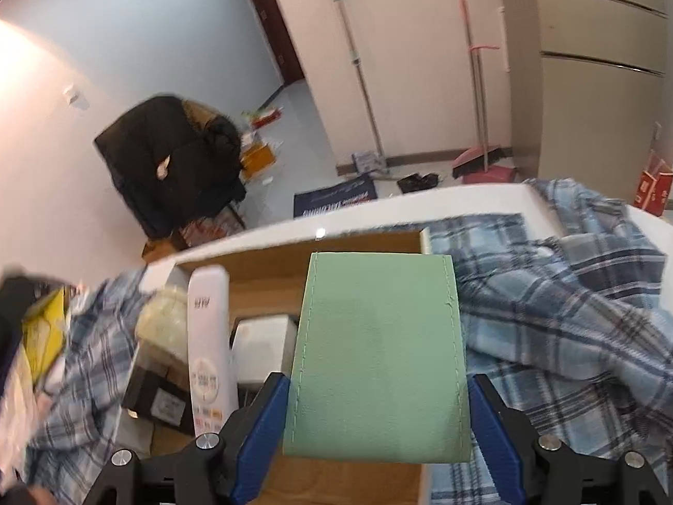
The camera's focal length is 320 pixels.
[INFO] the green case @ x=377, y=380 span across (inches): 2.7
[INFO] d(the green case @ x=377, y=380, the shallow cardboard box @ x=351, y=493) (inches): 4.0
